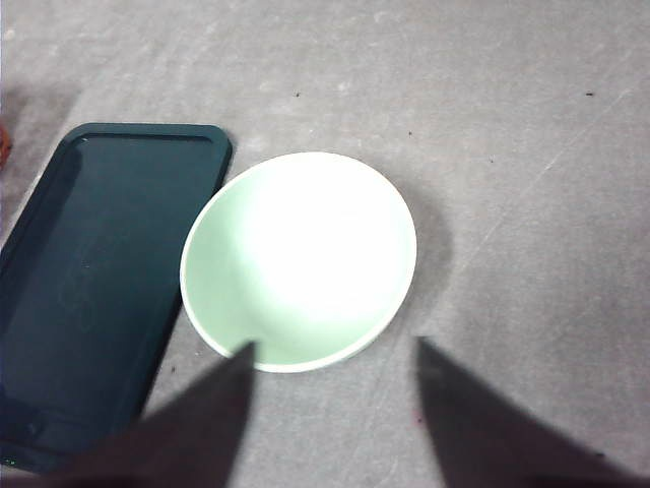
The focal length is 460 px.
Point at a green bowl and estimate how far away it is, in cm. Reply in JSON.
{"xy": [299, 259], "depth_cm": 32.0}
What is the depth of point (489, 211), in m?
0.308
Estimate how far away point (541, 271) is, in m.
0.283
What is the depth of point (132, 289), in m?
0.326
